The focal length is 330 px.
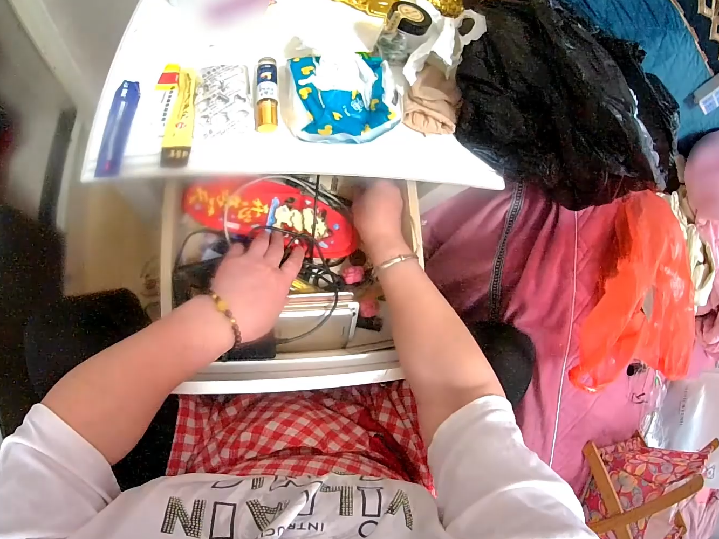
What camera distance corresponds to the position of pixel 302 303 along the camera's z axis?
0.415 meters

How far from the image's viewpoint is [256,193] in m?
0.420

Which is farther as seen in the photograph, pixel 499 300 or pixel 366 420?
pixel 499 300

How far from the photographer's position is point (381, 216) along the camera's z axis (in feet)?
1.326

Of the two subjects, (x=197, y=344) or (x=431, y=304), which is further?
(x=431, y=304)

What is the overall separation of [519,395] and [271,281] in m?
0.394

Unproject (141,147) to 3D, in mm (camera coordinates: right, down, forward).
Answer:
(-193, -112, 237)

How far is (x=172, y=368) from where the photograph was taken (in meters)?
0.238

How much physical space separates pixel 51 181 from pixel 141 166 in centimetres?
57.5

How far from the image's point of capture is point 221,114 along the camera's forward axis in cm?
26.3

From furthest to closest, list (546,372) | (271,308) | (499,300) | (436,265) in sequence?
1. (436,265)
2. (499,300)
3. (546,372)
4. (271,308)

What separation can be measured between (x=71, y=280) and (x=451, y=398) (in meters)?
0.787

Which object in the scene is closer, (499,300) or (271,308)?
(271,308)

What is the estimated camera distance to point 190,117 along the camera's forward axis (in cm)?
24.8

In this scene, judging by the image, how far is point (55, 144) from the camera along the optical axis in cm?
50.1

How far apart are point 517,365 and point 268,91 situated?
47.6cm

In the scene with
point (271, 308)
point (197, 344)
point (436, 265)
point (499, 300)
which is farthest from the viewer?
point (436, 265)

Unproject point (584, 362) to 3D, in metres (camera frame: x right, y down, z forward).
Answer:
(0.249, 0.098, 0.291)

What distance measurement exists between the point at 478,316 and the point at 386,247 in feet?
0.731

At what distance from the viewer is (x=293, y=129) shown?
27.4 centimetres

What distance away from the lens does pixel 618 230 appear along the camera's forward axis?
1.260 ft

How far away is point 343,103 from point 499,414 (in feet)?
1.033

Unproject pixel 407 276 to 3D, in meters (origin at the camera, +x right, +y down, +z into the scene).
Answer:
(0.052, 0.007, 0.364)
